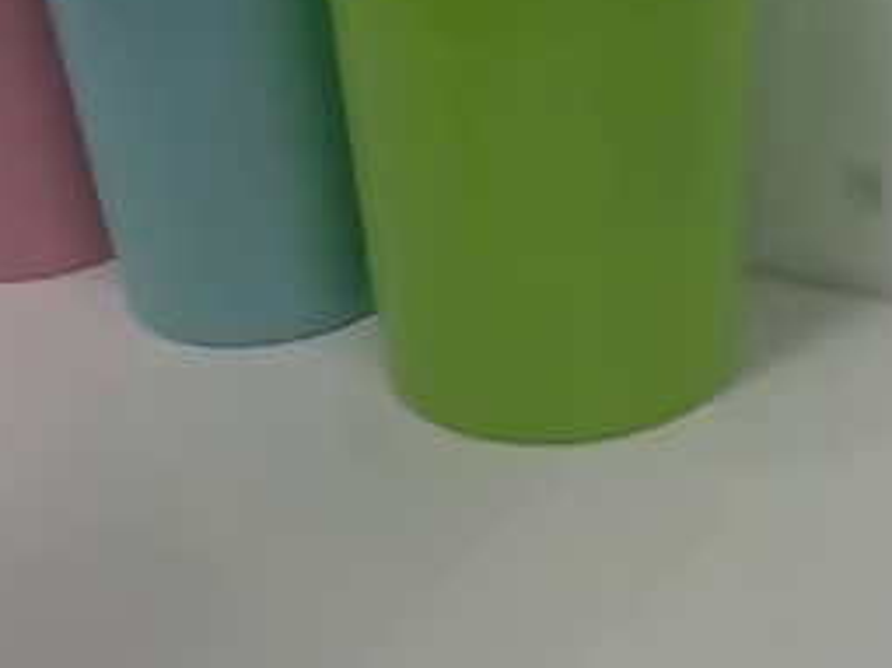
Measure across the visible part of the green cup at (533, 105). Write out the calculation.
Physical span ≈ 14.2 cm
Edges: (354, 135), (750, 69)
Span in pixels = sqrt((750 - 354)^2 + (135 - 69)^2) = 401 px
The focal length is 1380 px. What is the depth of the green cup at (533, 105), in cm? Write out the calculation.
Distance from the camera = focal length * physical span / span in pixels = 1380 * 14.2 / 401 = 48.9 cm
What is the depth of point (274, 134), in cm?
58.3
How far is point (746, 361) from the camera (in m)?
0.566
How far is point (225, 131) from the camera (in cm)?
58.0
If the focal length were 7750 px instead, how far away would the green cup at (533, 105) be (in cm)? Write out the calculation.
Distance from the camera = focal length * physical span / span in pixels = 7750 * 14.2 / 401 = 274.4 cm
